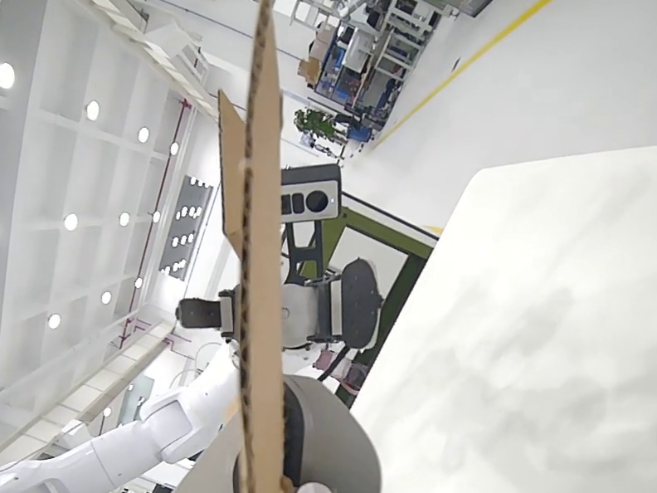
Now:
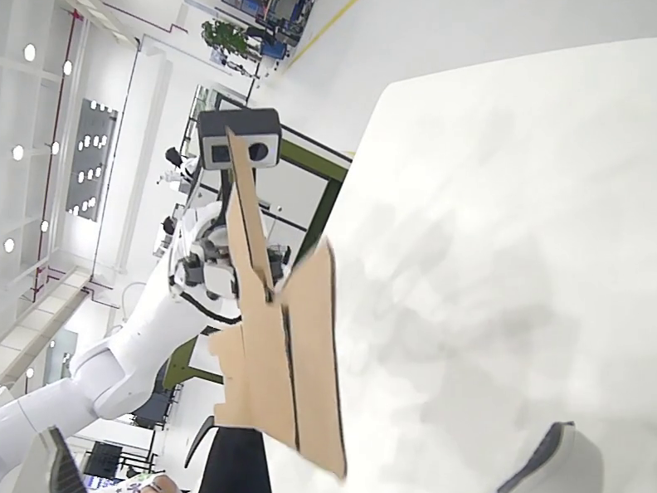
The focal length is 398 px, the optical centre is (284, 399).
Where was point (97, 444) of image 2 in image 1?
[158, 486]
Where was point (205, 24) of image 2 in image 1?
[297, 112]
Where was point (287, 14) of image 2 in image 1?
[374, 102]
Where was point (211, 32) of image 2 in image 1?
[303, 119]
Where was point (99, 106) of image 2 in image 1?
[197, 182]
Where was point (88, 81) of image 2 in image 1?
[190, 160]
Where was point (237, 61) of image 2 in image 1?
[324, 143]
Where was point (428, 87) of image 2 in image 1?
[521, 174]
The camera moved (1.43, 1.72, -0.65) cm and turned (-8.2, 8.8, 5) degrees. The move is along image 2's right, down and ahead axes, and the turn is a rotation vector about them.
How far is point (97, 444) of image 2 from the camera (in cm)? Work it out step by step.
Match in image 1: (158, 486)
Lens distortion: small
With the camera's turn undone = (158, 486) rotated by (8.2, -8.8, -5) degrees = (97, 445)
Parallax in y = 445 − 444 = 1 px, too small to triangulate
Depth ≈ 465.8 cm
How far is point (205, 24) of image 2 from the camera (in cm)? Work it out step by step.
Match in image 1: (297, 112)
Lens distortion: too large to triangulate
Depth ≈ 515.4 cm
